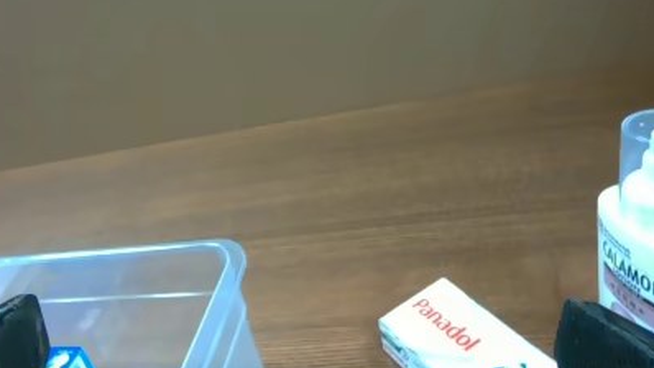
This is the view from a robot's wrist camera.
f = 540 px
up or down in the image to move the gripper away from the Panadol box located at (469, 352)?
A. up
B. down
A

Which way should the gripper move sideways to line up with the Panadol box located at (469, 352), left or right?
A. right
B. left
A

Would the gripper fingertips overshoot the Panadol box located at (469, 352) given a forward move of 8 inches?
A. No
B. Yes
B

